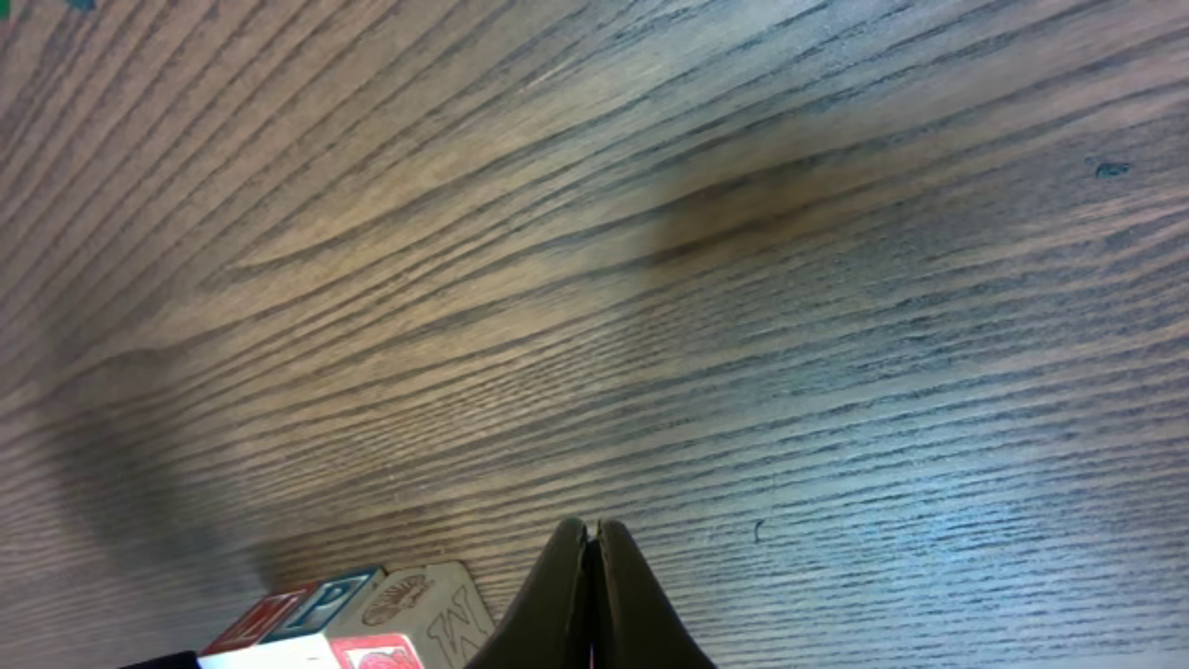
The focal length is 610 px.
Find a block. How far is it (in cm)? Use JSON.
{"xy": [418, 629], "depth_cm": 15.9}
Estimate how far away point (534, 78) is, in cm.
13.2
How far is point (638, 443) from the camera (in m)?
0.15
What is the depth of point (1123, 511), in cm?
12.1
